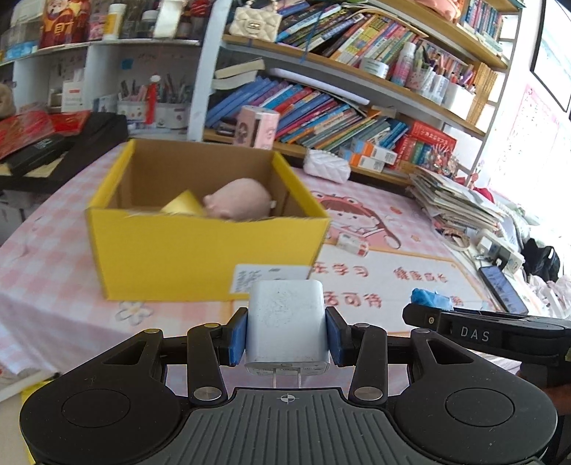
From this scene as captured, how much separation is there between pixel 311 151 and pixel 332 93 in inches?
8.13

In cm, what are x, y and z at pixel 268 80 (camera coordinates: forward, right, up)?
(71.8, -4.9, 44.7)

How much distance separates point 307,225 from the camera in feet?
0.91

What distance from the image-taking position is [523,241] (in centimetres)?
108.4

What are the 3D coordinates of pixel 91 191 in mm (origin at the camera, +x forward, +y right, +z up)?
(422, -368, 83)

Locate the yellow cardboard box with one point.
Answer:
[200,251]

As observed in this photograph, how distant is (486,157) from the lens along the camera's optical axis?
788 mm

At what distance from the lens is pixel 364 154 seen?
80.9 cm

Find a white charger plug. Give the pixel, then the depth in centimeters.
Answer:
[287,320], 12.3 centimeters

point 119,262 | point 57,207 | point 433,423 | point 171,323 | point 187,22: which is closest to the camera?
point 433,423

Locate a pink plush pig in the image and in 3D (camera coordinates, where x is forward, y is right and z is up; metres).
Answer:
(238, 197), at (0.389, -0.067, 0.050)

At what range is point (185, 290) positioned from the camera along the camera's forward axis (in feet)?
0.92

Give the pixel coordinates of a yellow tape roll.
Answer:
(181, 206)

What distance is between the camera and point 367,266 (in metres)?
0.45

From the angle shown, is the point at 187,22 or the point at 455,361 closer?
the point at 455,361

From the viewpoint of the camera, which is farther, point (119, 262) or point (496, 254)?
point (496, 254)

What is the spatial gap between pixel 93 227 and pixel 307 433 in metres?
0.24

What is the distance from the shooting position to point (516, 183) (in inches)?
47.26

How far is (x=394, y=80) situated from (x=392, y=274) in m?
0.62

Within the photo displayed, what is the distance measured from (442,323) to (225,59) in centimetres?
87.0

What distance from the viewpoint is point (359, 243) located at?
471 millimetres
